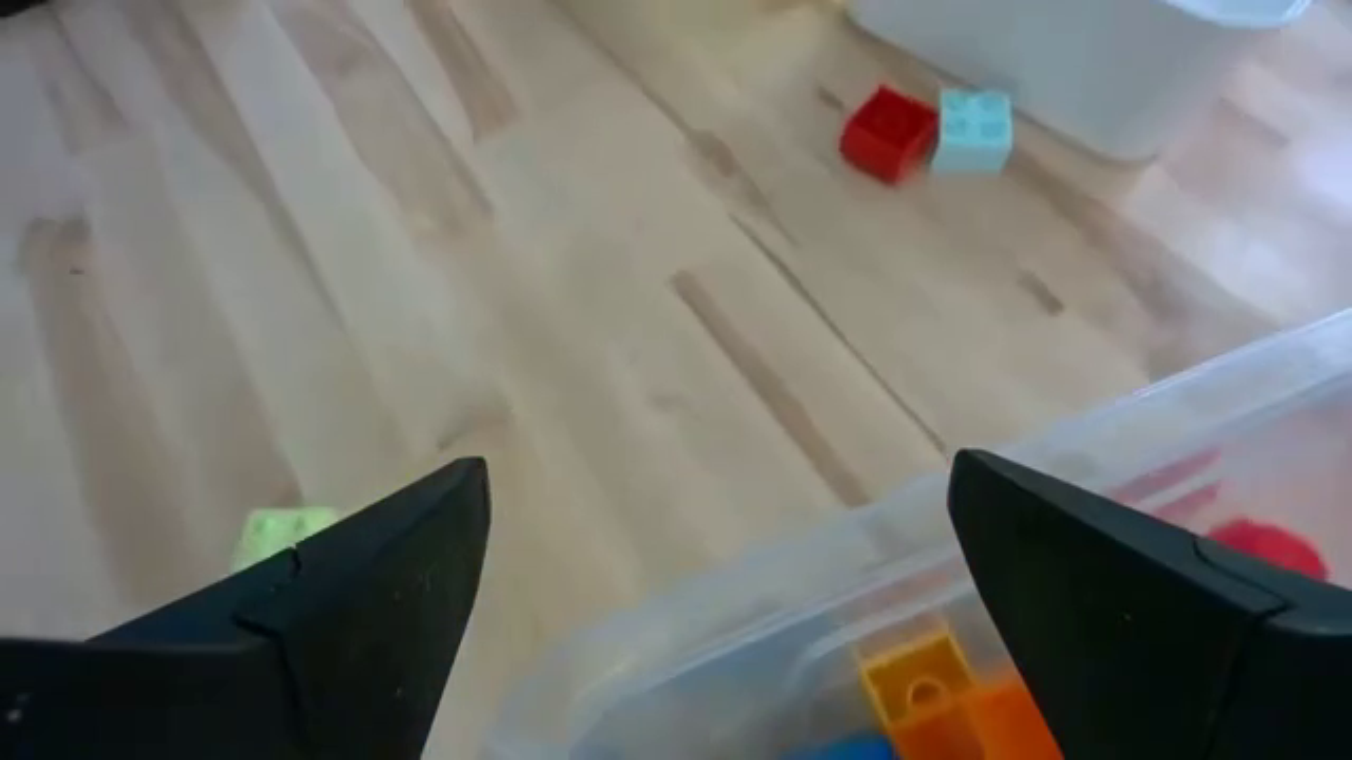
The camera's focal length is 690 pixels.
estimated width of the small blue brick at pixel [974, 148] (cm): 3.1
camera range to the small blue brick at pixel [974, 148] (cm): 30.8
